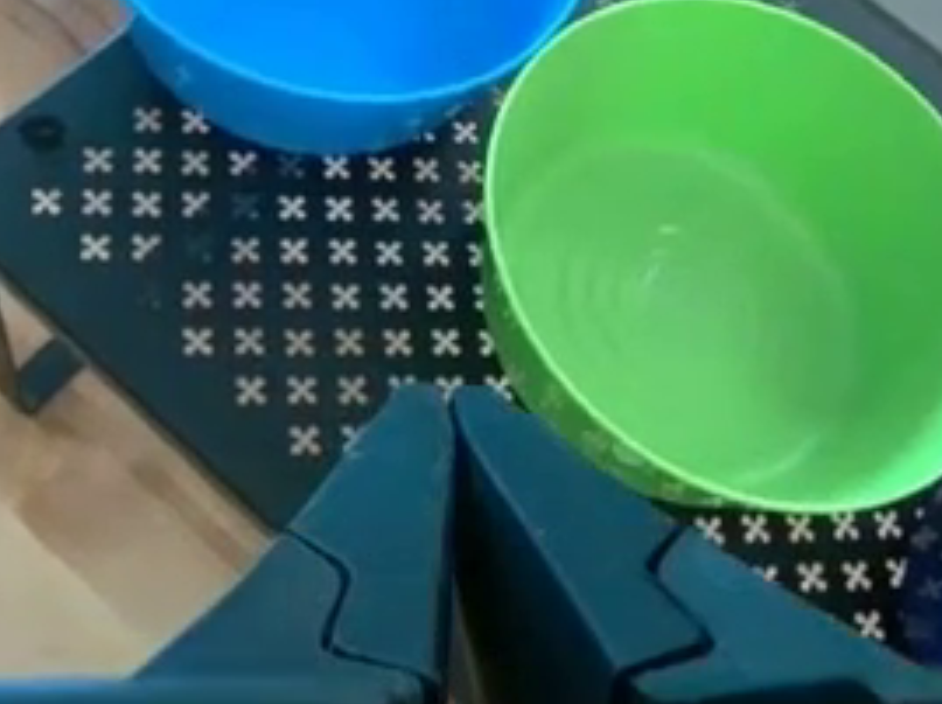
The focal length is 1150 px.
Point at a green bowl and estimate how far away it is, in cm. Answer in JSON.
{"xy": [758, 306], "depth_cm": 28.2}
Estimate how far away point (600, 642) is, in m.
0.064
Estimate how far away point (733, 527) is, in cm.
25.7
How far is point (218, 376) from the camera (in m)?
0.250
